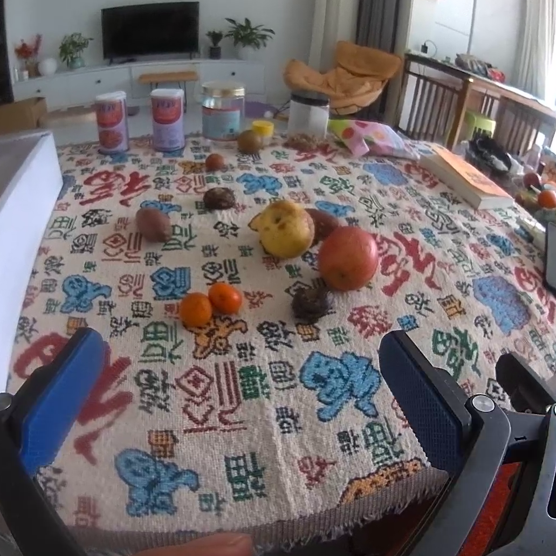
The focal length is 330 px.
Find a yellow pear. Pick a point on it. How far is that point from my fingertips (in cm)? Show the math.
Where the fingertips would meet: pixel (239, 323), depth ≈ 13.1 cm
Yellow pear: pixel (287, 229), depth ≈ 35.9 cm
Ahead = object depth − fingertip depth = 35.9 − 13.1 = 22.8 cm
Right of the fingertips ≈ 5.2 cm
Down from the fingertips ≈ -4.2 cm
Distance = √(ahead² + right² + down²) = √(22.8² + 5.2² + (-4.2)²) = 23.8 cm
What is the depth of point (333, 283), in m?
0.336
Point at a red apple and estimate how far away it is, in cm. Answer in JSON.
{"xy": [347, 258], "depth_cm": 31.9}
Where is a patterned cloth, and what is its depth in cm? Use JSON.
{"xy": [244, 382], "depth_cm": 26.1}
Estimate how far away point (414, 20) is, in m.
1.915
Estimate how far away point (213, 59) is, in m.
2.628
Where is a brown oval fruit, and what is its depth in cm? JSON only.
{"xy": [154, 223], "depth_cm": 38.8}
